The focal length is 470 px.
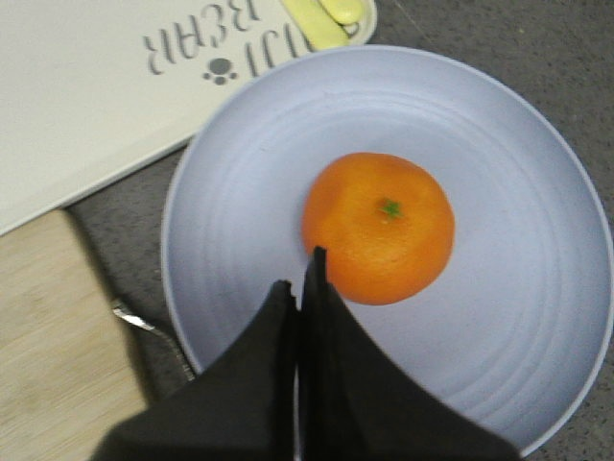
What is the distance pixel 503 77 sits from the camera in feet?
0.986

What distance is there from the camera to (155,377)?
0.781 ft

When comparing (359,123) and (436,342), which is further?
(359,123)

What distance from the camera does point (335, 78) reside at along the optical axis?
0.899 ft

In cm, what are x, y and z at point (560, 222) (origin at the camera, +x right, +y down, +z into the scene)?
(13.4, 0.7, 25.1)

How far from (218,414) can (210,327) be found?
18.4 cm

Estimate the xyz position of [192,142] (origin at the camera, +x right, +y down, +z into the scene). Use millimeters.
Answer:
(-60, -35, 247)

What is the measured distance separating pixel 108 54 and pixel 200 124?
0.266 ft

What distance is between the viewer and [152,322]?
24.8 centimetres

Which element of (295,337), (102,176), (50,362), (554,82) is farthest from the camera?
(554,82)

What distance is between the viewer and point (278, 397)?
72mm

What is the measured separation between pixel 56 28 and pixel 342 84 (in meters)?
0.190

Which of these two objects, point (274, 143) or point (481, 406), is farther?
point (274, 143)

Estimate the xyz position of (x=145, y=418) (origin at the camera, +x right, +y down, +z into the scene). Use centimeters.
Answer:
(-2.1, 2.7, 6.1)

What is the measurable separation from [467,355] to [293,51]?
206mm

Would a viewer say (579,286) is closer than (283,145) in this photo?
Yes

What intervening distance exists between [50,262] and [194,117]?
111mm

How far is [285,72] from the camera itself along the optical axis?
0.865ft

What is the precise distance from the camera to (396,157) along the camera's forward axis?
0.740 ft

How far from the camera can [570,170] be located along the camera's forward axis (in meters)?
0.248

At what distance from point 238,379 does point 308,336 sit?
38 millimetres

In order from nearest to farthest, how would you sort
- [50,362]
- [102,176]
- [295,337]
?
[295,337] < [50,362] < [102,176]

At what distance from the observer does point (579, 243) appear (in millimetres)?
242
